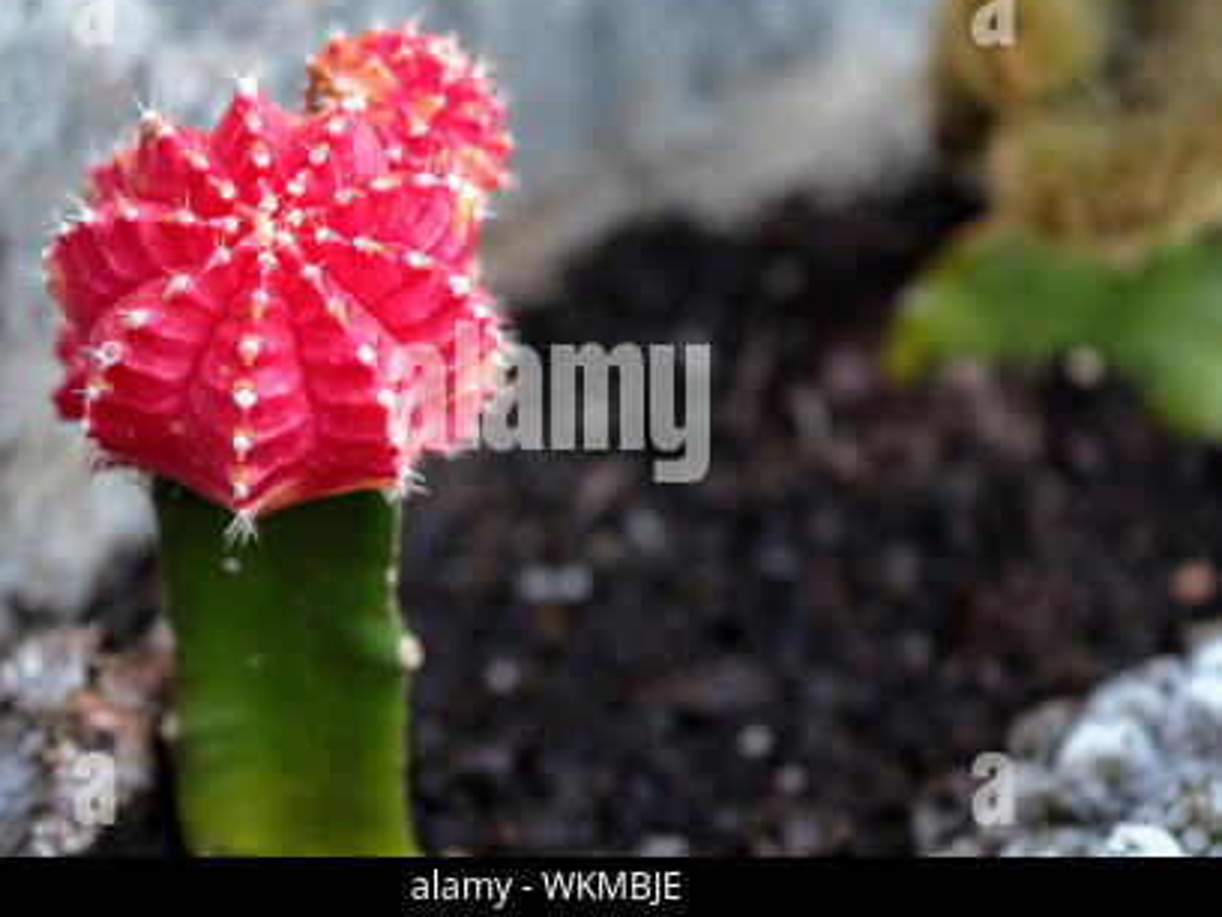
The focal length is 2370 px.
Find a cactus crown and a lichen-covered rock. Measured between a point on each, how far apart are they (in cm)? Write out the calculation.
Cactus crown: at (286, 280), depth ≈ 21.4 cm
Lichen-covered rock: at (43, 744), depth ≈ 25.9 cm
Difference in the image plane ≈ 5.7 cm
Depth difference = 25.9 - 21.4 = 4.5 cm
Distance = sqrt(difference in the image plane^2 + depth difference^2) = sqrt(5.7^2 + 4.5^2) = 7.3 cm
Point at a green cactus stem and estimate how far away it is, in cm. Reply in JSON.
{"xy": [289, 678], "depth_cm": 24.4}
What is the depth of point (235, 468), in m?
0.21
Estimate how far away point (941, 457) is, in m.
0.34
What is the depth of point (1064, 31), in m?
0.33
